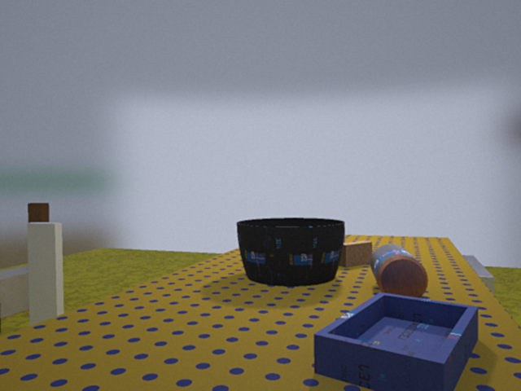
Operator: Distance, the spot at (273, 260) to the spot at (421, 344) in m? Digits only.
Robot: 0.295
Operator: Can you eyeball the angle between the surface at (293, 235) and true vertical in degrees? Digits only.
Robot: 3
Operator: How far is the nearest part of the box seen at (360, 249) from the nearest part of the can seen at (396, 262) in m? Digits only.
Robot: 0.128
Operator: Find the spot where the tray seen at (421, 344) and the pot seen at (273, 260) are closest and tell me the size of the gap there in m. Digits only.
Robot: 0.172
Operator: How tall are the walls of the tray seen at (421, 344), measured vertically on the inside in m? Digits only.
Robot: 0.026
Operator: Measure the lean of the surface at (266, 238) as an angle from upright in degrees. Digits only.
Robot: 4
